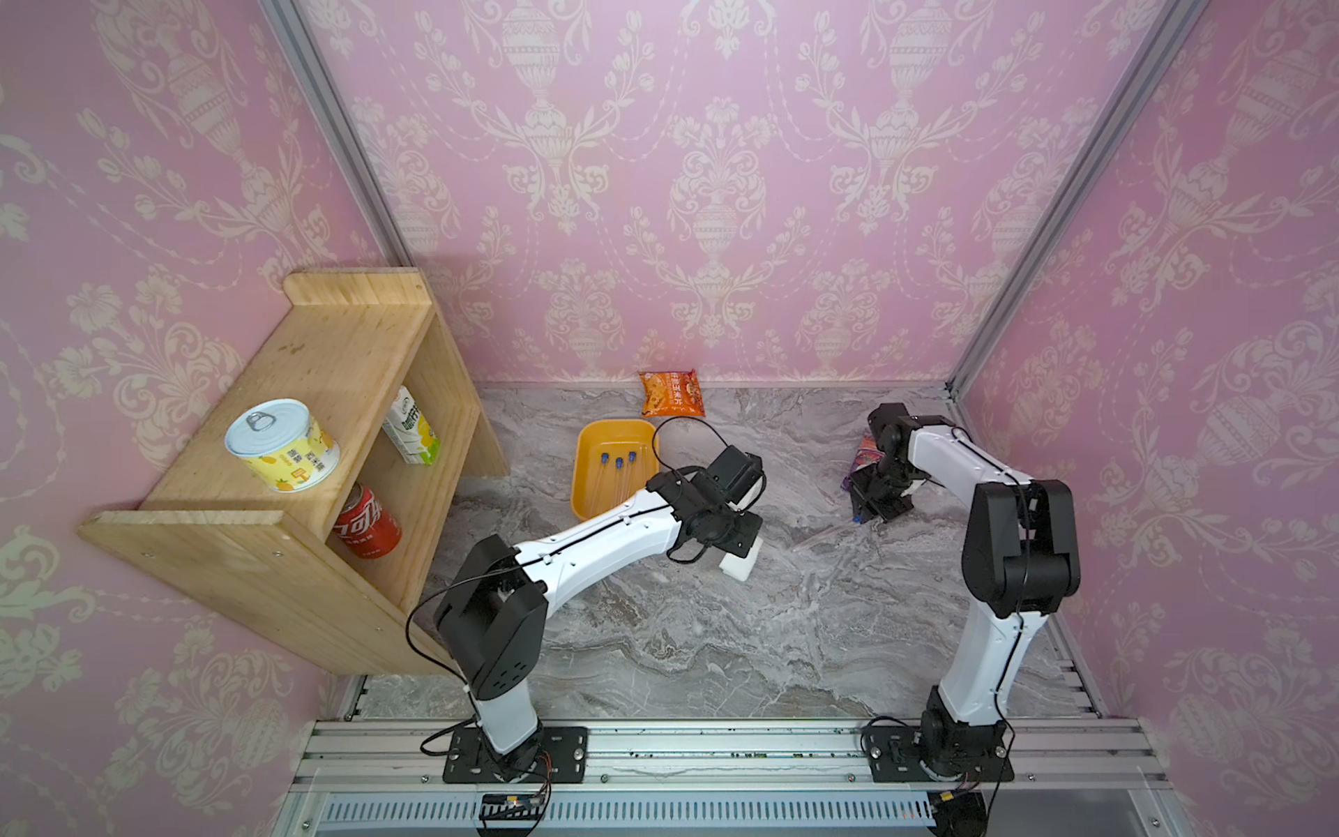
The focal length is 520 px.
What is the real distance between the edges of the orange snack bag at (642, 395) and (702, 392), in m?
0.139
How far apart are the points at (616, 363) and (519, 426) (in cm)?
26.2
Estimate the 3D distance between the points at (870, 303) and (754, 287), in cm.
25.3
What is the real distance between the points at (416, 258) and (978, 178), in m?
1.036
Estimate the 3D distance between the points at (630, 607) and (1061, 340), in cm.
91.1
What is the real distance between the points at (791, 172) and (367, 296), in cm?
69.2
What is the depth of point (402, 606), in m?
0.687
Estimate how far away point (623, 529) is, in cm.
53.9
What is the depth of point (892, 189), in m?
0.904
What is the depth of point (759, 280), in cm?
104.5
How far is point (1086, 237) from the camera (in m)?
0.883
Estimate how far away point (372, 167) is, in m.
0.878
